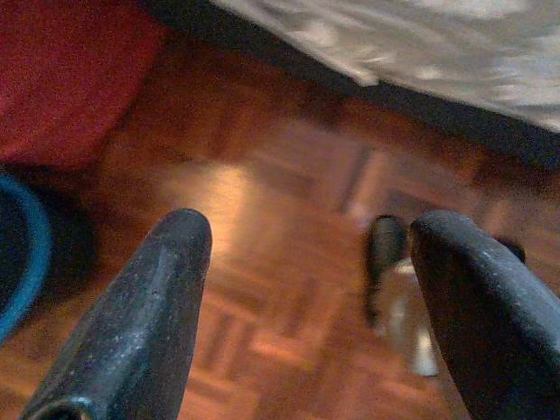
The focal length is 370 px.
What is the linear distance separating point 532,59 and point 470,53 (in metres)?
0.048

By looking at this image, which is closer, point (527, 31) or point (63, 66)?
point (527, 31)

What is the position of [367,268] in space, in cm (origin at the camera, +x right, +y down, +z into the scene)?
(15.5, 10.5, 65.1)

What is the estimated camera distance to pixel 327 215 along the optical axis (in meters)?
0.647

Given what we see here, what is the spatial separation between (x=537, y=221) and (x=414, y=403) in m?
0.398

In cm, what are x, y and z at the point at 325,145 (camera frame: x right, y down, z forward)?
(7.9, -11.3, 63.8)

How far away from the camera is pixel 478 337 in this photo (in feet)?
0.224

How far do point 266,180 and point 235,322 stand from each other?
0.870ft

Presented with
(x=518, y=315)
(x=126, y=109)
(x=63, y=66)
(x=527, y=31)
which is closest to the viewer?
(x=518, y=315)

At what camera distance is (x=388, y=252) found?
63.0 centimetres

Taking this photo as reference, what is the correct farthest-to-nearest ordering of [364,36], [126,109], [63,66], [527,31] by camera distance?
[126,109] → [63,66] → [364,36] → [527,31]

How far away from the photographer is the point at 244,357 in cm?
66.9

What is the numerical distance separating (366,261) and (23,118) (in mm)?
560

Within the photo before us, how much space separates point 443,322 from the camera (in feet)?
0.270

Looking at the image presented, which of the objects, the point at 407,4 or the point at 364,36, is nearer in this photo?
the point at 407,4

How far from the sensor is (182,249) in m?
0.075

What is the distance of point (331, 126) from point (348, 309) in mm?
327

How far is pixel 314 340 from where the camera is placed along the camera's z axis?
2.159 ft

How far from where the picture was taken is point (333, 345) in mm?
657

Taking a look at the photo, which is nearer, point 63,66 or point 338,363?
point 63,66

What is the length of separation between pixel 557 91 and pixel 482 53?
80 mm

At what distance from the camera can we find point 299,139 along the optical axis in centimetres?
63.8

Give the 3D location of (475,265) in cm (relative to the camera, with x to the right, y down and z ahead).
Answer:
(3.8, 1.1, 7.0)
